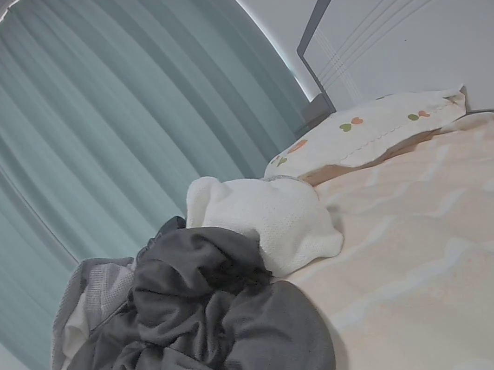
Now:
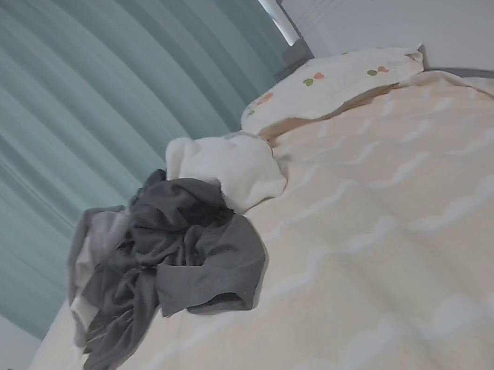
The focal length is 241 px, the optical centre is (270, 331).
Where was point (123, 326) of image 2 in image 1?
out of view
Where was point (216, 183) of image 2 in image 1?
[253, 235]
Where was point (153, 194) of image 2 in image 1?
[167, 245]
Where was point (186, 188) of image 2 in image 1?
[212, 240]
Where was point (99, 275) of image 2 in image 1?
[91, 345]
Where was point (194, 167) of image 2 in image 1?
[224, 214]
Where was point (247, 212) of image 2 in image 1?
[292, 277]
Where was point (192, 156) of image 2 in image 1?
[221, 200]
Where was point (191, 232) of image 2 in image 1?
[216, 301]
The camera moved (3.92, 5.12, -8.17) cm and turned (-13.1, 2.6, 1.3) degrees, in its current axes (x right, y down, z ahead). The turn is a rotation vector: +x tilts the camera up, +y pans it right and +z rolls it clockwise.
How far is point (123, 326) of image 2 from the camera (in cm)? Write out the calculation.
Match in image 1: out of view, so can't triangulate
Estimated depth ≈ 29.0 cm
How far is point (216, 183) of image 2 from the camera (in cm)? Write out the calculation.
Match in image 1: (253, 235)
Lens distortion: too large to triangulate
Estimated depth ≈ 26.4 cm
